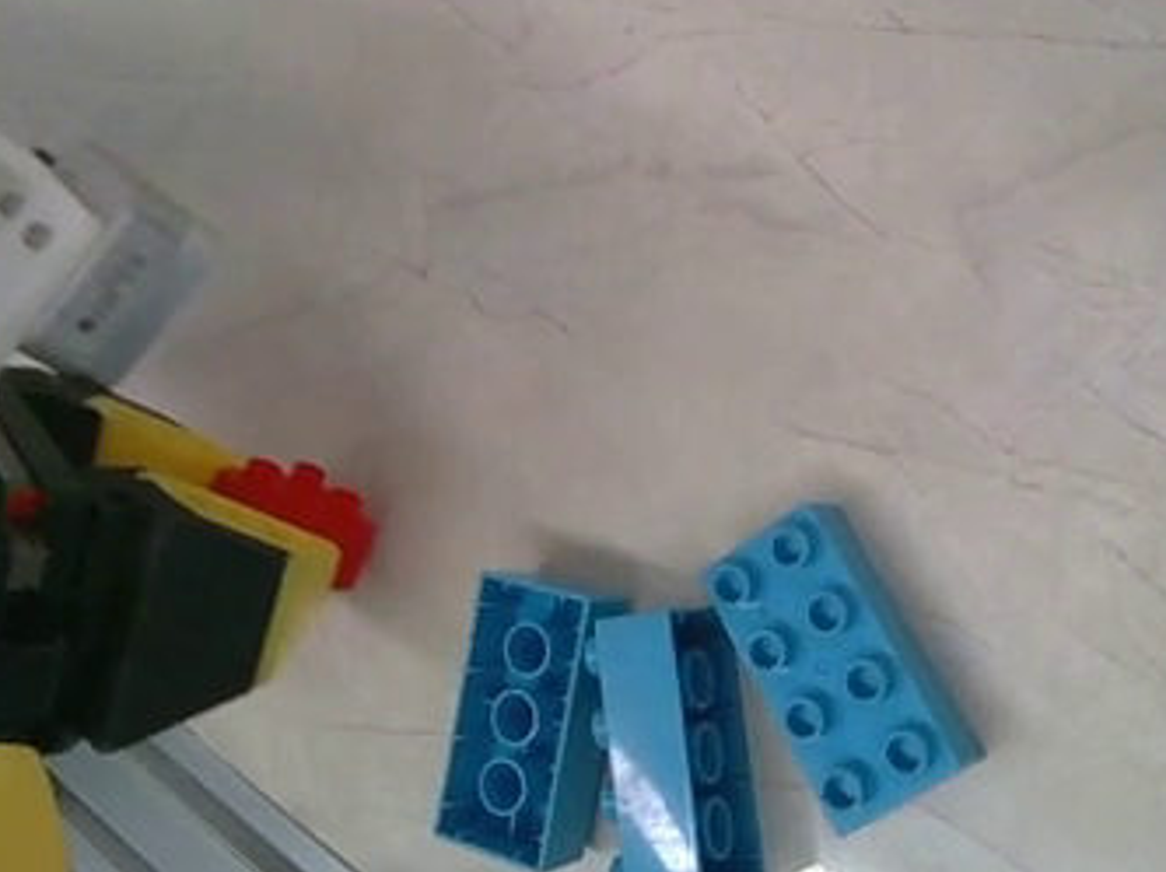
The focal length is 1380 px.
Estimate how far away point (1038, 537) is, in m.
0.29
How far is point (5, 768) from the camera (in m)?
0.09
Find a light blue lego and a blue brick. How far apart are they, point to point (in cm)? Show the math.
Light blue lego: pixel (677, 740), depth ≈ 29.3 cm
Blue brick: pixel (866, 709), depth ≈ 28.6 cm
Offset across the image ≈ 4.0 cm
Depth offset = 29.3 − 28.6 = 0.7 cm
Distance = √(offset across the image² + depth offset²) = √(4.0² + 0.7²) = 4.1 cm
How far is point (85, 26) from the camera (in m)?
0.48
